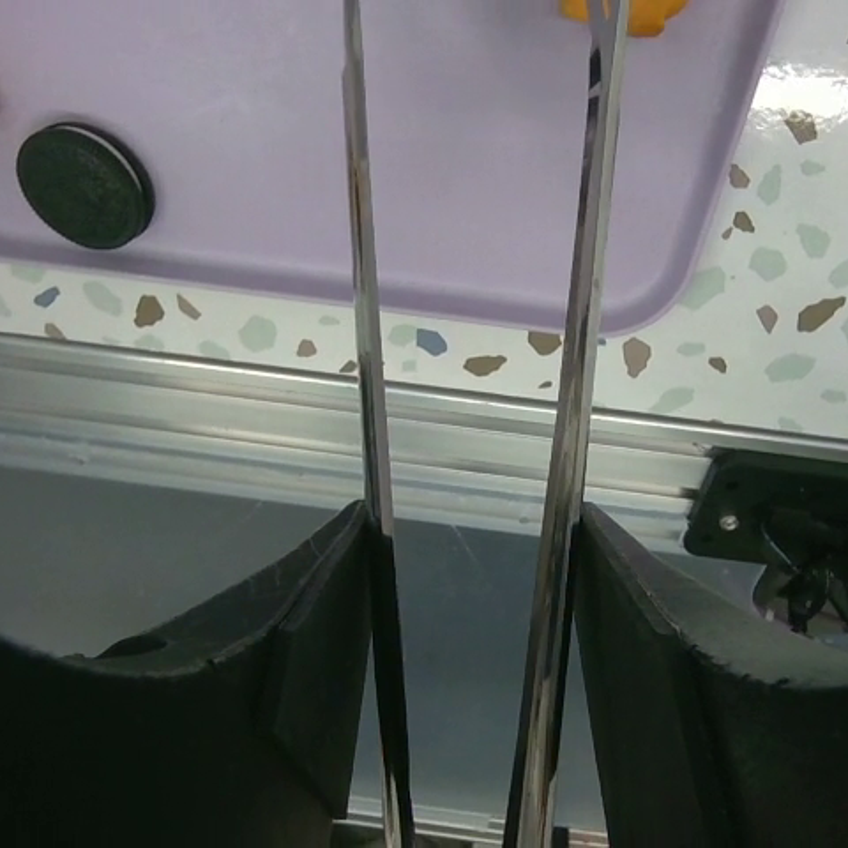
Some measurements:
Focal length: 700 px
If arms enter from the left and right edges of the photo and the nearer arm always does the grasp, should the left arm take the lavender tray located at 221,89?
yes
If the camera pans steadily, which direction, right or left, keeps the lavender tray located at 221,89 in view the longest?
left
